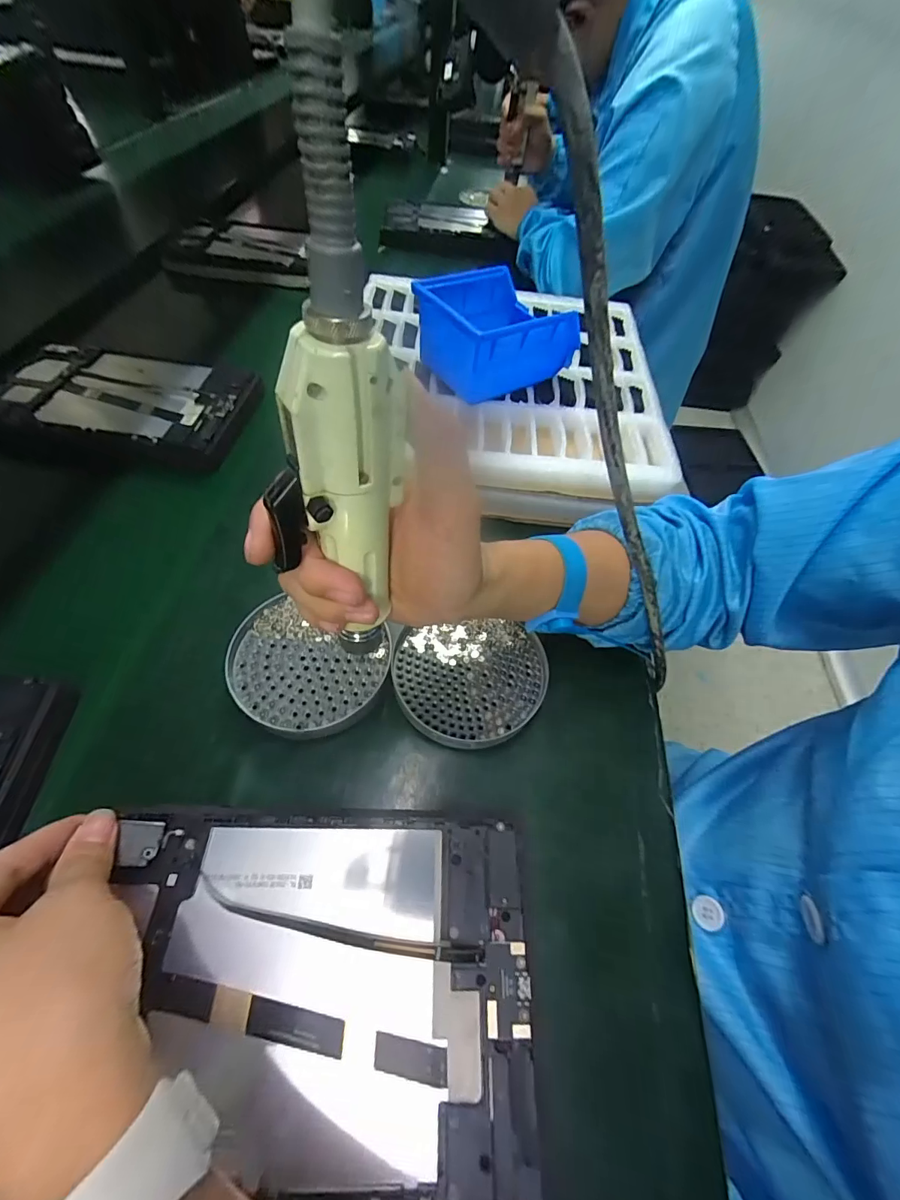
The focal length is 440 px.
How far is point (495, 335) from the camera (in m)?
0.395
